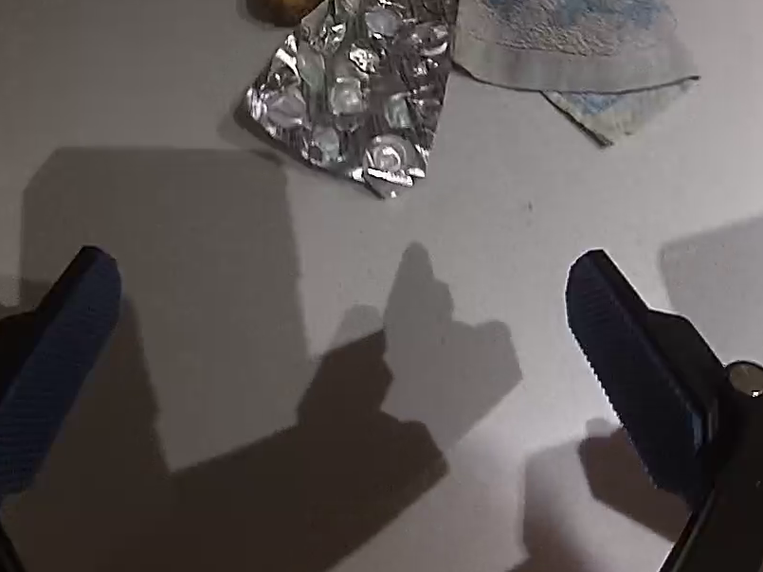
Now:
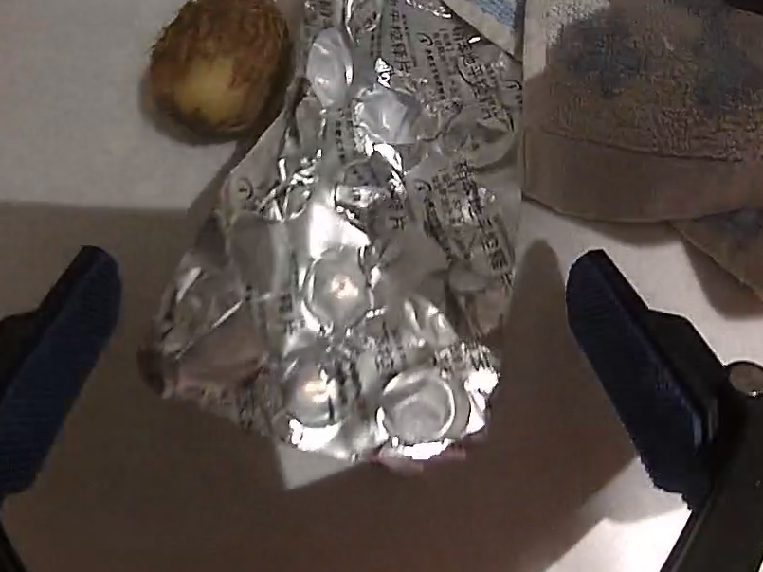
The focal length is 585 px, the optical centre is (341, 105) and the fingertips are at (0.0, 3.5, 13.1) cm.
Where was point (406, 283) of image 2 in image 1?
[385, 99]
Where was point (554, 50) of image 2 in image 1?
out of view
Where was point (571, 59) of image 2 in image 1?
out of view
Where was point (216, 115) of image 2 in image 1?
[291, 2]
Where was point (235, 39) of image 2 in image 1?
out of view
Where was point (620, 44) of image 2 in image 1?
out of view
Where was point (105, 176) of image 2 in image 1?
[215, 40]
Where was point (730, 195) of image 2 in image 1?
[582, 79]
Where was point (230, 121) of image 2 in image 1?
[297, 8]
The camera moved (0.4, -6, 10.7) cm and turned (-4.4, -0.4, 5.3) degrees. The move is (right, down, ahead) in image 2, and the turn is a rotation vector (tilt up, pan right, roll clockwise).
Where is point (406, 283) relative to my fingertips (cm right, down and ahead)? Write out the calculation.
Same point in image 1: (385, 99)
Lens distortion: small
With the camera's turn undone = (385, 99) rotated by (4.4, 0.4, -5.3) degrees = (386, 50)
Disparity in y = 50 - 283 = -233 px
Pixels from centre = 50 - 105 = -55 px
Depth = (focal length * move down - pixels from centre * move ahead) / disparity = (585 * (-6) - (-55) * 10.7) / (-233) = (-3510 - (-588.5)) / (-233) = -2921.5 / (-233) = 12.5 cm
Right of the camera = (x - centre x) * depth / focal length = (406 - 341) * 12.5 / 585 = 1.4 cm
Down from the camera = (y - centre y) * depth / focal length = (283 - 105) * 12.5 / 585 = 3.8 cm
From the fingertips = (right, down, depth) - fingertips = (1.4, 3.8, 12.5) - (0.0, 3.5, 13.1) = (1.4, 0.3, -0.6) cm
Between the fingers? yes
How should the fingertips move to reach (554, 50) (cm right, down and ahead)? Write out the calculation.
Same point in image 1: out of view, so can't triangulate
Depth by eye: about 13.6 cm
Right of the camera: about 5.2 cm
Down from the camera: about -1.3 cm
From the fingertips = (right, down, depth) - fingertips = (5.2, -1.3, 13.6) - (0.0, 3.5, 13.1) = (5.2, -4.8, 0.5) cm
Between the fingers? no
